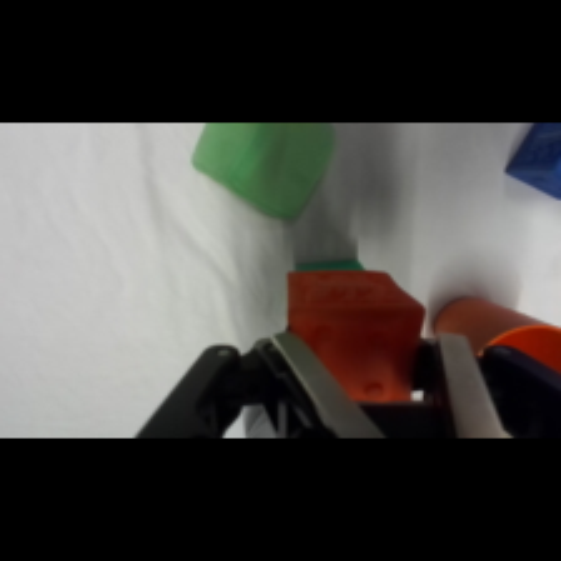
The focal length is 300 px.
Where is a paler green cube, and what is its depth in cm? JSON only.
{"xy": [266, 164], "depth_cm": 21.6}
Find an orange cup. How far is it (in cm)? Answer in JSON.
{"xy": [494, 329], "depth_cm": 21.6}
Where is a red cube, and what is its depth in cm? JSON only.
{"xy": [354, 329], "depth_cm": 12.4}
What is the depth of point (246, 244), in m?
0.275
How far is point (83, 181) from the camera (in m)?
0.265
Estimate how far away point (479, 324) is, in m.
0.231
